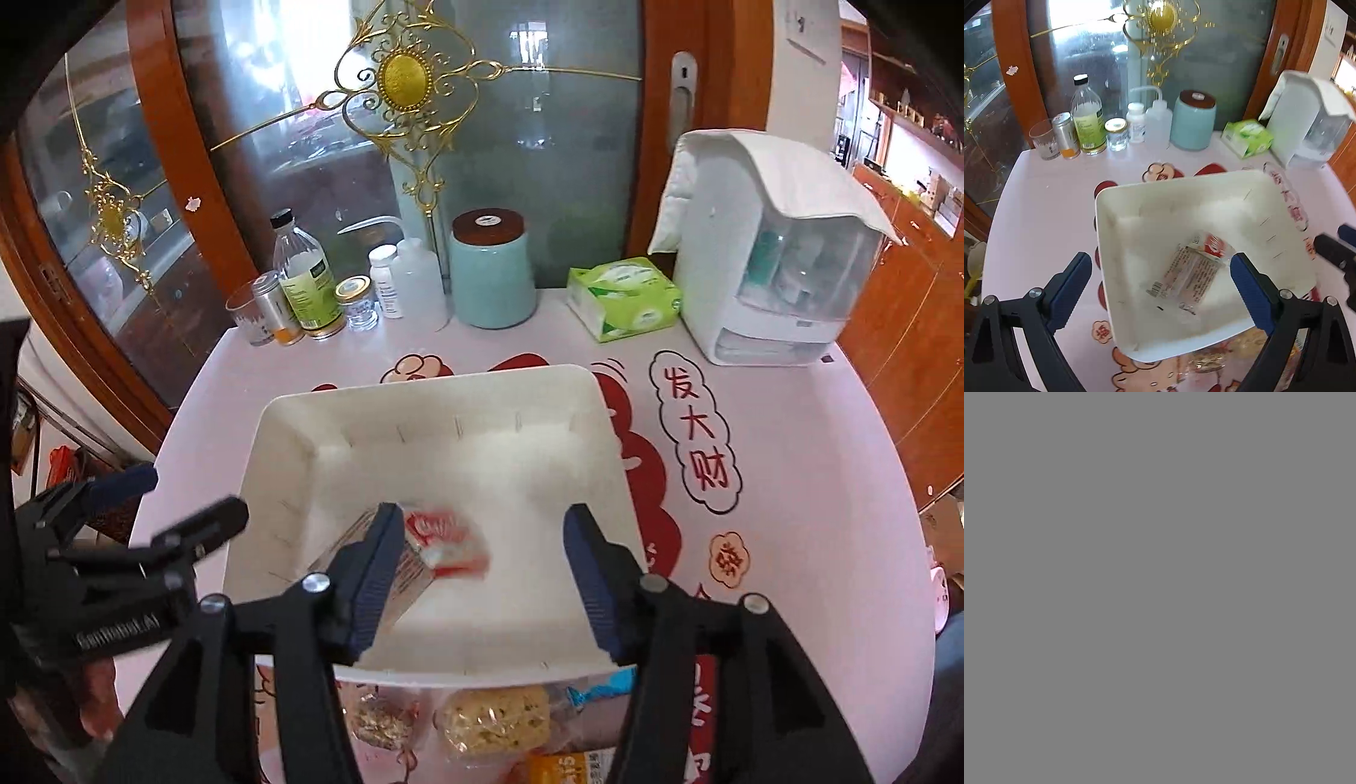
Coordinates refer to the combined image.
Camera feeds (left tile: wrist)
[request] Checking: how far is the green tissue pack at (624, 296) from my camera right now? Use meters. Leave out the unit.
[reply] 0.409
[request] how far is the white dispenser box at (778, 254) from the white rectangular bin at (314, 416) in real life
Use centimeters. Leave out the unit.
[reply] 53.0
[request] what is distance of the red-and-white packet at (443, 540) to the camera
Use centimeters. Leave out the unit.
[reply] 31.6
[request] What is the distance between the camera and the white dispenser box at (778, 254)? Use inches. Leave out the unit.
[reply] 11.0
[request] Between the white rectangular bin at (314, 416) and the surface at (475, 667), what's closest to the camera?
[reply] surface at (475, 667)
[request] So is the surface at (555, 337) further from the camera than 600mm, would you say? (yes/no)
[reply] no
